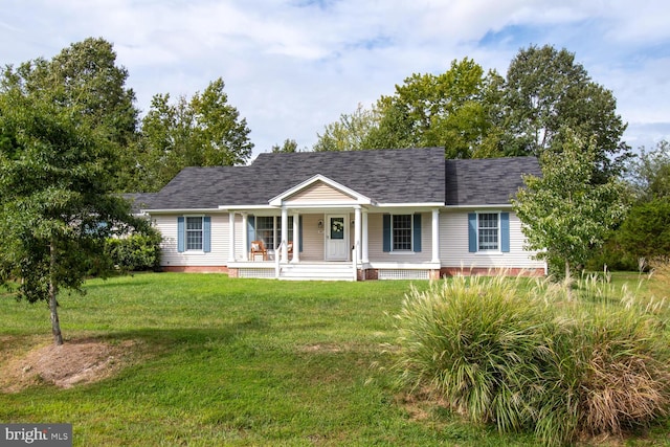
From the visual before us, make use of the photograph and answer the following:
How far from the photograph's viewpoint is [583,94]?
3688cm

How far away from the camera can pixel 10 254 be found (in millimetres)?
6762

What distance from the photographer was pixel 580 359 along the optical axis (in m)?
5.45

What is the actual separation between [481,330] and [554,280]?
7.09 m

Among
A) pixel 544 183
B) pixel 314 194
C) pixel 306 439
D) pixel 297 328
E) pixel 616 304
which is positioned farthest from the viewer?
pixel 314 194

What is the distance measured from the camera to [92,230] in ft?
25.7

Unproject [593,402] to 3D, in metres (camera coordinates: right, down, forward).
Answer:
(2.48, 1.72, 5.25)

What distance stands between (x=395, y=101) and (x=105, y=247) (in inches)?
1328

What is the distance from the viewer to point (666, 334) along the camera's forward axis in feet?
19.6

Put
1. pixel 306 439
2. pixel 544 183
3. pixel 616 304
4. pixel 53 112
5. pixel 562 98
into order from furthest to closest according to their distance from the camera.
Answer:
1. pixel 562 98
2. pixel 544 183
3. pixel 53 112
4. pixel 616 304
5. pixel 306 439

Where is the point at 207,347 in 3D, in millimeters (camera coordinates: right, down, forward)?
(-1842, 1789, 7902)

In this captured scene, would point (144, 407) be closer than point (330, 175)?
Yes

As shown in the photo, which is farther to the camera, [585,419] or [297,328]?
[297,328]

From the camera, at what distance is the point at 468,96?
39562 mm

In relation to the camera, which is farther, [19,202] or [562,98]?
[562,98]

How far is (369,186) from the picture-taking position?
20.2 m

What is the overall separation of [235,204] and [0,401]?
1461 centimetres

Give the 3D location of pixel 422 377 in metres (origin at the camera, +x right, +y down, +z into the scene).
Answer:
(0.96, 1.69, 6.00)

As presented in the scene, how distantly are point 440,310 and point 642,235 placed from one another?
17.5 metres

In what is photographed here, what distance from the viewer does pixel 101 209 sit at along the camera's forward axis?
7.73 metres

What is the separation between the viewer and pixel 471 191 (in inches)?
790

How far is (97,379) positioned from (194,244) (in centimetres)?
1547

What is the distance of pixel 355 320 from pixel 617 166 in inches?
1309
